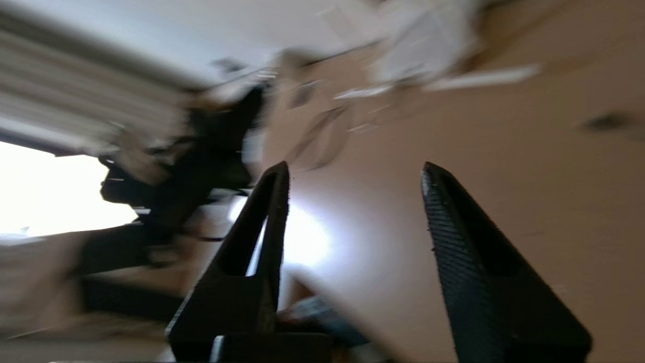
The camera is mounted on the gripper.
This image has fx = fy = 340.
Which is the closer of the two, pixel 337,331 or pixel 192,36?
pixel 337,331
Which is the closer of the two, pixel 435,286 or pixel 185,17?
pixel 435,286
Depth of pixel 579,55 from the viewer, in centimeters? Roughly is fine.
approx. 39 centimetres
